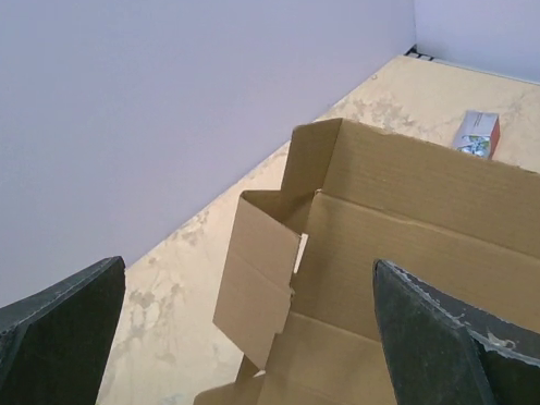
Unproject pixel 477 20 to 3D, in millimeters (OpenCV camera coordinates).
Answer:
(386, -339, 779)

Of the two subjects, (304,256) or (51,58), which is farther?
(51,58)

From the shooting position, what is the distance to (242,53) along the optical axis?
2.157 feet

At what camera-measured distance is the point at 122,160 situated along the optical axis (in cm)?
60.8

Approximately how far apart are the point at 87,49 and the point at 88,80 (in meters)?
0.037

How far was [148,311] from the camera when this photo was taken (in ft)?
2.028

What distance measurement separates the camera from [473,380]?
7.7 cm

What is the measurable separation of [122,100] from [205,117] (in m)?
0.136

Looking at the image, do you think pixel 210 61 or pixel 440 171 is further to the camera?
pixel 210 61

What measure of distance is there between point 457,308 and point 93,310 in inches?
3.82

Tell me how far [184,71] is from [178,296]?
32.7 cm

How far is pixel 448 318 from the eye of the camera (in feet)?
0.299

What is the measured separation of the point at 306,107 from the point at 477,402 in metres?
0.755

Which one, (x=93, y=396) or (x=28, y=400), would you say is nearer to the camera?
(x=28, y=400)

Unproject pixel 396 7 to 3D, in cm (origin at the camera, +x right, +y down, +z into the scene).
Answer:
(25.3, -38.9, 83.6)

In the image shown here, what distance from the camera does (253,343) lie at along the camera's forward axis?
0.228 metres

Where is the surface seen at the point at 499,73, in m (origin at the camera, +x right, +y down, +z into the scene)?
(0.442, -0.249, 0.809)

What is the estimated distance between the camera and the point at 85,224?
615 mm

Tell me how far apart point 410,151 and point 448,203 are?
0.036m

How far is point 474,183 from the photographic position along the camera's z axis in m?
0.229

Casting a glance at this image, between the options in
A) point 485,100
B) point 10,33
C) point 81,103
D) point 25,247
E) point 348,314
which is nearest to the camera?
point 348,314

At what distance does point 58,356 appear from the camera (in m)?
0.101

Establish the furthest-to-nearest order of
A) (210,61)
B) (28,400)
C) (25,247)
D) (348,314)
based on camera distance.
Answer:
(210,61) → (25,247) → (348,314) → (28,400)
